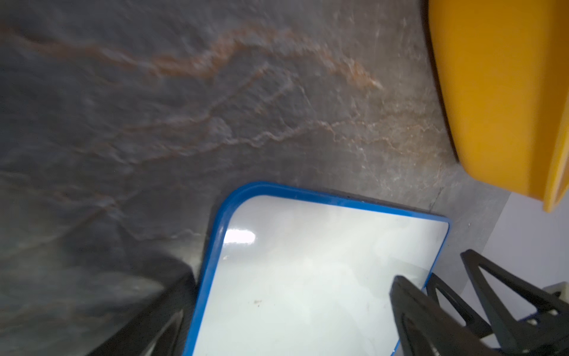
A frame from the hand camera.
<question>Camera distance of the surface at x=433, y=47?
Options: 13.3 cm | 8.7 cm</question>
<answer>13.3 cm</answer>
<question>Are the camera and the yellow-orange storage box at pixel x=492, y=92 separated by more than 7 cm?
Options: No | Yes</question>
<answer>Yes</answer>
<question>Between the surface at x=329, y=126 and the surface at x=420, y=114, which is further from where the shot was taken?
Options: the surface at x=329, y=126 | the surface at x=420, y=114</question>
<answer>the surface at x=420, y=114</answer>
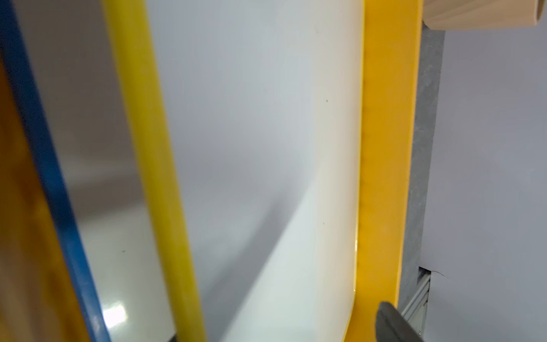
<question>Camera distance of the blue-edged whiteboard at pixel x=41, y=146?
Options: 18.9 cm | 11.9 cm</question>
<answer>11.9 cm</answer>
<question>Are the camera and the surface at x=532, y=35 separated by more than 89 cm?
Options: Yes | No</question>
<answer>No</answer>
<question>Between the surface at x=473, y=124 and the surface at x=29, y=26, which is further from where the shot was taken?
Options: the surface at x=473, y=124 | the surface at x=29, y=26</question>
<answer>the surface at x=473, y=124</answer>
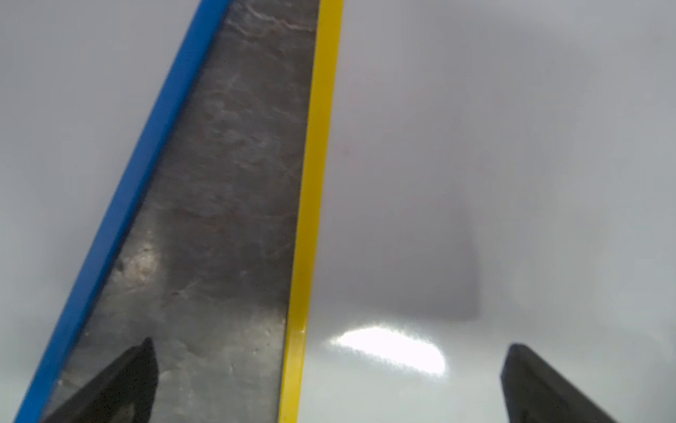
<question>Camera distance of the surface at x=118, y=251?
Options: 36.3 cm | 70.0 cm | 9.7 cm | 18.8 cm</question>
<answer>9.7 cm</answer>
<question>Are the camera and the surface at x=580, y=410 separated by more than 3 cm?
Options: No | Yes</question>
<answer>Yes</answer>
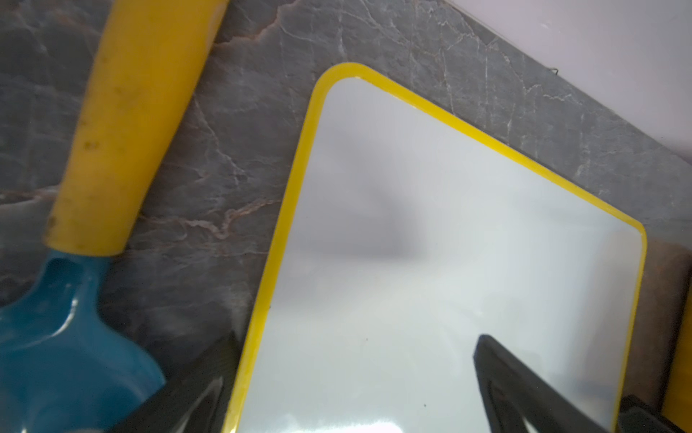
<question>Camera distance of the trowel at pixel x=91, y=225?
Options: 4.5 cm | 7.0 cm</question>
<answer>7.0 cm</answer>
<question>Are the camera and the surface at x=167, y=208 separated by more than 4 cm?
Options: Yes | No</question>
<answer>Yes</answer>
